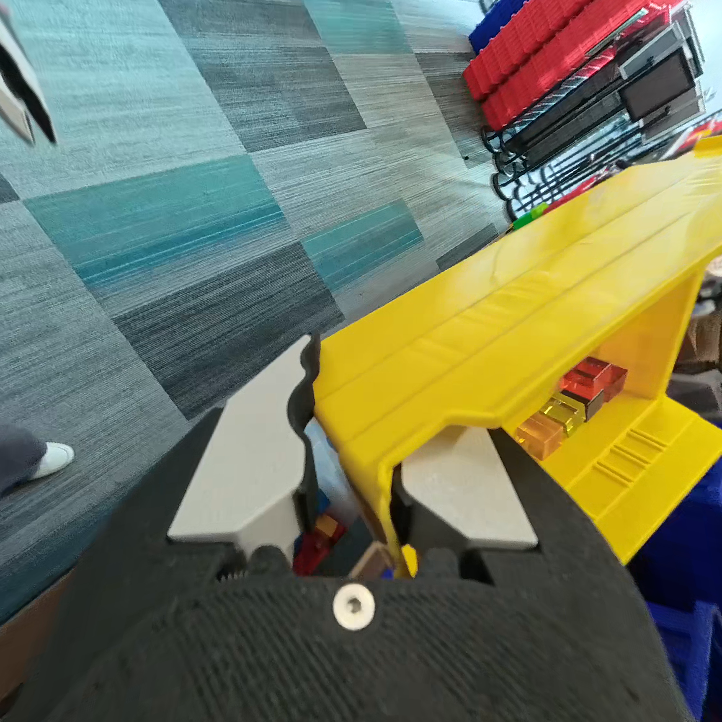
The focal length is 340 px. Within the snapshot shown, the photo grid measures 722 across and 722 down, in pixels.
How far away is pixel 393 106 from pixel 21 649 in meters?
3.158

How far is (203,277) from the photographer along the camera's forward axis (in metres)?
1.432

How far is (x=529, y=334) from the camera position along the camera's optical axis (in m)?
0.105

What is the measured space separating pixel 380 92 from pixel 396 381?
2.867 meters

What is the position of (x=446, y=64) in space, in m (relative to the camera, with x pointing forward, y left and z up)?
(2.904, -0.704, 2.446)

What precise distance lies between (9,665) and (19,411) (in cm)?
68.4

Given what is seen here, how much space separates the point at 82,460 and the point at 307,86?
2164 mm

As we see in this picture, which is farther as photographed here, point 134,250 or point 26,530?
point 134,250

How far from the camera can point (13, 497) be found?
0.982 metres

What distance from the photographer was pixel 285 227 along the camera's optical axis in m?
1.711

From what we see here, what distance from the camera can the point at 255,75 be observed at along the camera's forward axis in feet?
5.813

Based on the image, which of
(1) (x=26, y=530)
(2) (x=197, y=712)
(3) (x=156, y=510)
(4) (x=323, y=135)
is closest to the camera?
(2) (x=197, y=712)

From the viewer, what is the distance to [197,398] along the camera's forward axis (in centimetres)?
132.8

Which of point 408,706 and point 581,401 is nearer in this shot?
point 408,706

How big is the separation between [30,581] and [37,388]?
58.2 centimetres

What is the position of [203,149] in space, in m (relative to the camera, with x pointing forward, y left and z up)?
(1.539, 0.707, 0.944)

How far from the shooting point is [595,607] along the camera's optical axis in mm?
52

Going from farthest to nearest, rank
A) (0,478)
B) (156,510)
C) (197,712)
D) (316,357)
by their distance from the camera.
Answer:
(0,478), (316,357), (156,510), (197,712)

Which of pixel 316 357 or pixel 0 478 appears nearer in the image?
pixel 316 357

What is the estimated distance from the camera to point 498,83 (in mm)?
2986

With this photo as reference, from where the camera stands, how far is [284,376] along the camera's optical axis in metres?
0.108

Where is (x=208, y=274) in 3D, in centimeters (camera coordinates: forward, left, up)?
(144.8, 65.5, 36.6)

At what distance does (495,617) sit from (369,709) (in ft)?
0.069
